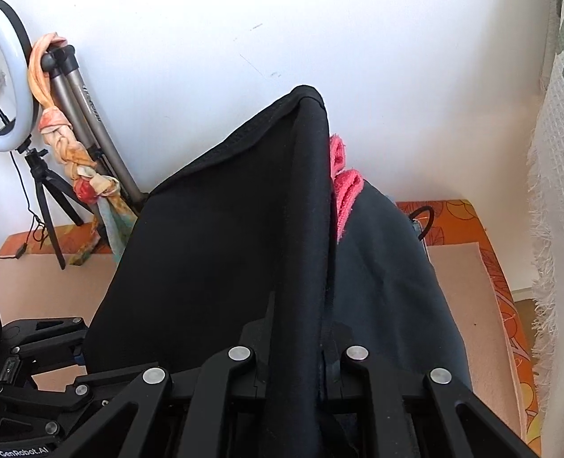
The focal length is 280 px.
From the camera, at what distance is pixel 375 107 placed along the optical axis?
0.27 metres

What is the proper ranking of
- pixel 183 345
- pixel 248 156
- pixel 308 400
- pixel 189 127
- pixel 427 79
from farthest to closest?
1. pixel 189 127
2. pixel 427 79
3. pixel 248 156
4. pixel 183 345
5. pixel 308 400

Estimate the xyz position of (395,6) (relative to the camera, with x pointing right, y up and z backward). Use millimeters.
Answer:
(104, 211, -181)

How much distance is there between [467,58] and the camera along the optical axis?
0.656 ft

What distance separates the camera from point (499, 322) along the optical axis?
0.682ft

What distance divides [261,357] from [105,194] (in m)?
0.29

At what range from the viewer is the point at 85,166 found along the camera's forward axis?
24.6 centimetres

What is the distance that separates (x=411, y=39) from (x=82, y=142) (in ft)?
1.25

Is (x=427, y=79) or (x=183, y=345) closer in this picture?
(x=183, y=345)

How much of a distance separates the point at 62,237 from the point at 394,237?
601 millimetres

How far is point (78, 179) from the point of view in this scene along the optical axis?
247mm

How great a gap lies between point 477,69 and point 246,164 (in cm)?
26.7

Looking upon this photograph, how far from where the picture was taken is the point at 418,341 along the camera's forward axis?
0.14 m

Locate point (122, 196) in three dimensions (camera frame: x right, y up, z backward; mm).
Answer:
(-219, 44, -334)

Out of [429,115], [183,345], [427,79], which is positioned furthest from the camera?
[429,115]

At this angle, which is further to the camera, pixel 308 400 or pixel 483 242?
pixel 483 242

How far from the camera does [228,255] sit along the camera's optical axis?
0.15 m

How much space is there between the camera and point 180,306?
144mm

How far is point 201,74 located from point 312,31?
124 mm

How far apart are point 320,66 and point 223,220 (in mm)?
192

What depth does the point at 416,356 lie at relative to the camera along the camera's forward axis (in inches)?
5.16

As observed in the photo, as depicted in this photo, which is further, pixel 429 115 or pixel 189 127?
pixel 189 127

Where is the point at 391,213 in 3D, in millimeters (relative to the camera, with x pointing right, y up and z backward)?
(87, 12, -207)
